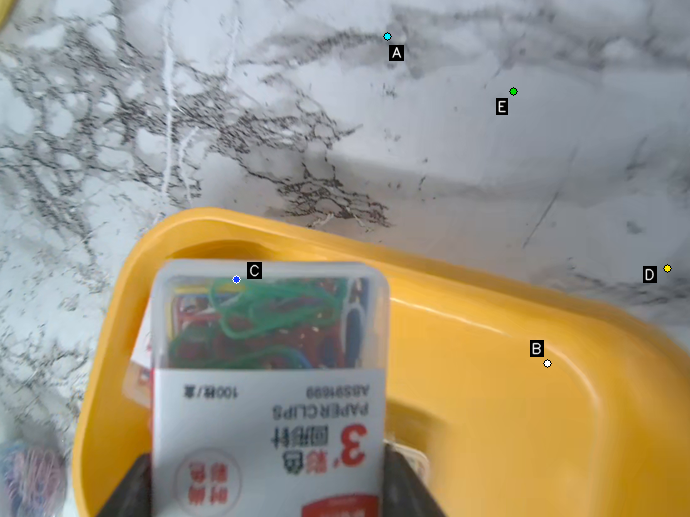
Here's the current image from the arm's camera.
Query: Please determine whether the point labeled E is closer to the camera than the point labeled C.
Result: nope
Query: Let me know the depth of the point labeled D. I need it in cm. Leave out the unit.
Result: 22.5
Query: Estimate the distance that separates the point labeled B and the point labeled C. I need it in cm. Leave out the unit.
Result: 18.5
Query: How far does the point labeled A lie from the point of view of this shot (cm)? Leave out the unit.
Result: 25.6
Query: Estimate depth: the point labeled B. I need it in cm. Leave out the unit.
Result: 22.3
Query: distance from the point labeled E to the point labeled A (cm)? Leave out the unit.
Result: 7.7
